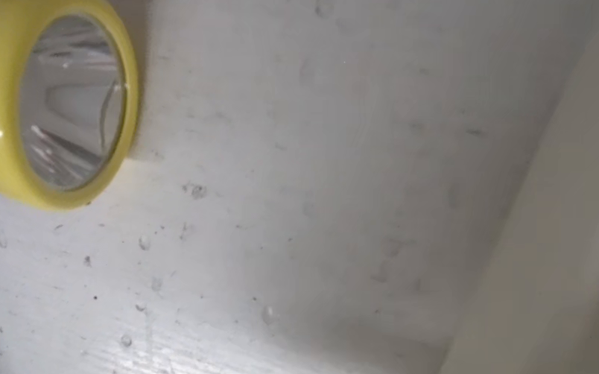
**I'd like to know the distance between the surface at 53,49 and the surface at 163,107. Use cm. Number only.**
3.2

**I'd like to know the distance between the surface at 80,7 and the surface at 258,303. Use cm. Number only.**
7.5

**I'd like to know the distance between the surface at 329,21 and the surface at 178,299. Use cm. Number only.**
7.5

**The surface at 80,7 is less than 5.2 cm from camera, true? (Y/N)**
N.

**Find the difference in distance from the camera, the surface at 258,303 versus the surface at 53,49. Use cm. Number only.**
2.6

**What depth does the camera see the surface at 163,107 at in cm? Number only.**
13.0

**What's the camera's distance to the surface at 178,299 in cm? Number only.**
13.4

